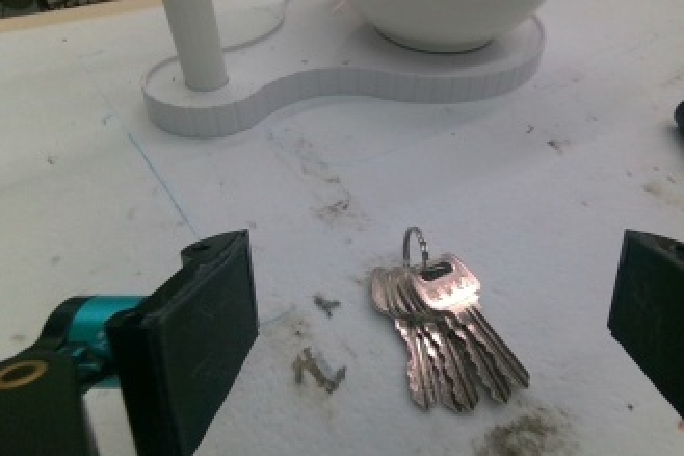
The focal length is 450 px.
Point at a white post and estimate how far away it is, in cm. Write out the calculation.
Position in the image: (204, 38)
Opposite edges: (177, 48), (219, 37)
Size in pixels = sqrt((219 - 177)^2 + (48 - 37)^2) = 43 px
Actual size ≈ 1.9 cm
Depth = focal length * actual size / size in pixels = 450 * 1.9 / 43 = 19.9 cm
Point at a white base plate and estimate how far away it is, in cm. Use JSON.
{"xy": [321, 57], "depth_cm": 24.3}
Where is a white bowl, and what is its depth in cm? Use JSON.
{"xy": [427, 26], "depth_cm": 22.7}
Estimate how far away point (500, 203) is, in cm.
19.7
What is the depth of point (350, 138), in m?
0.218
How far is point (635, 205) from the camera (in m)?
0.204
